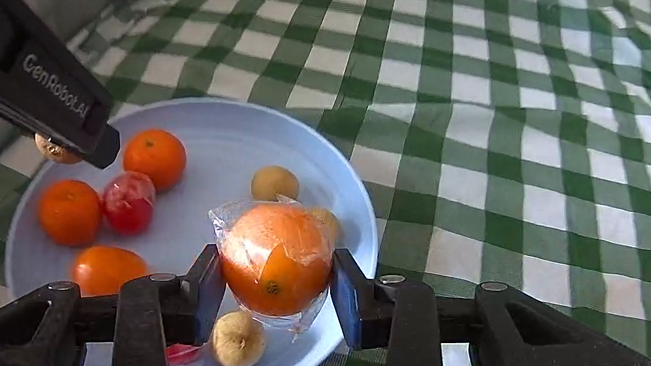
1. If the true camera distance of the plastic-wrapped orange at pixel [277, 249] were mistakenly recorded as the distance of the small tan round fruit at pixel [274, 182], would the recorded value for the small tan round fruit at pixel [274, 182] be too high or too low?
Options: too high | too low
too low
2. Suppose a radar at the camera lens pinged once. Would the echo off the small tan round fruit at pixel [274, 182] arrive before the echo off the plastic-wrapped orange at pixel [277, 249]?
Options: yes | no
no
